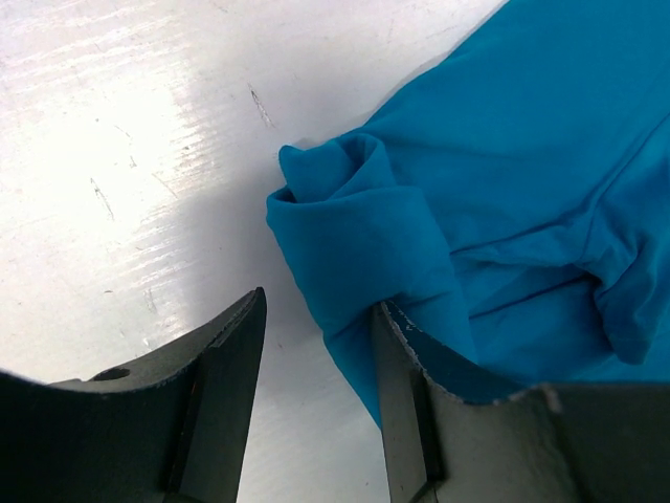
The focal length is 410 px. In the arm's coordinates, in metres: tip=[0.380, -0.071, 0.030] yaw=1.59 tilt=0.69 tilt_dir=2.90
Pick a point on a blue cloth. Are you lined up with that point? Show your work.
Blue cloth: pixel (496, 203)
Going straight down, the gripper lands at: (317, 302)
Gap right in the image ≈ 0.077 m
Gap up in the image ≈ 0.035 m
Image right, in the arm's axes = (cos(yaw), sin(yaw)) = (cos(1.59), sin(1.59)) = (-0.019, 1.000)
Image up, in the arm's axes = (-sin(yaw), cos(yaw)) = (-1.000, -0.019)
Move = gap right · image right + gap up · image up = 0.077 · (-0.019, 1.000) + 0.035 · (-1.000, -0.019) = (-0.036, 0.076) m
Target = tip + move = (0.380, -0.071) + (-0.036, 0.076) = (0.344, 0.005) m
Distance to move = √((-0.036)² + 0.076²) = 0.084 m
Lined up (within 0.02 m)? 0.084 ≥ 0.02, so no
